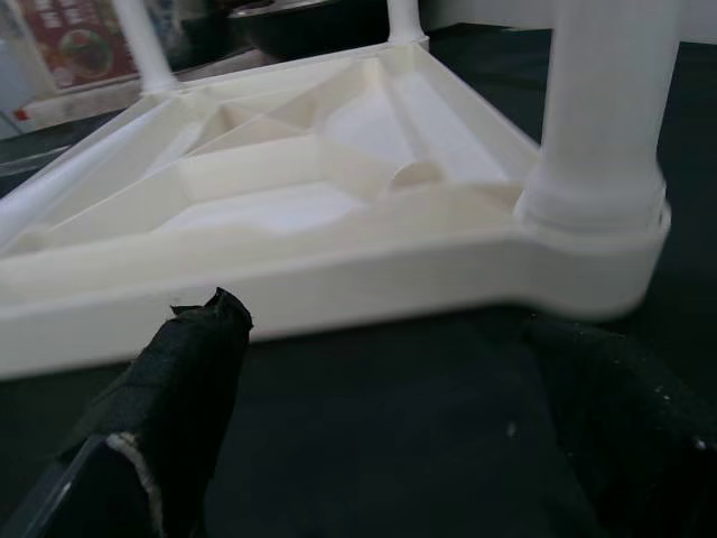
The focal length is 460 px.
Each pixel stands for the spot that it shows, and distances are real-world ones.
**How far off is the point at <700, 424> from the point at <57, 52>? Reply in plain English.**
About 44.5 in, straight-line.

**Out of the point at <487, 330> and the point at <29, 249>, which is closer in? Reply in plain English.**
Closer: the point at <487, 330>

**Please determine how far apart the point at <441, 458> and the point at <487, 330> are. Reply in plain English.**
Just about 2.2 in.

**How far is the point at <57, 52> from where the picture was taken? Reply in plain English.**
34.8 in, roughly.

